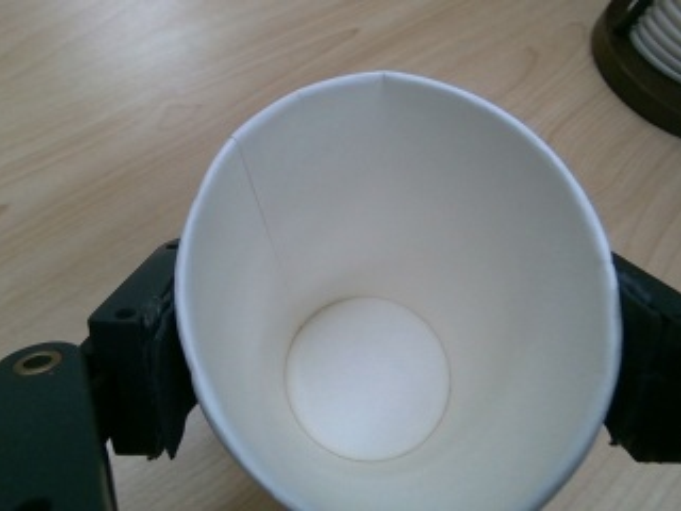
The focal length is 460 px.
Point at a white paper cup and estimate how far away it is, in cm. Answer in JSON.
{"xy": [396, 292], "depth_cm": 15.1}
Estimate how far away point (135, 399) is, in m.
0.069
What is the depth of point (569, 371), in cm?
7.8
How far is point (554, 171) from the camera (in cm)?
8.1
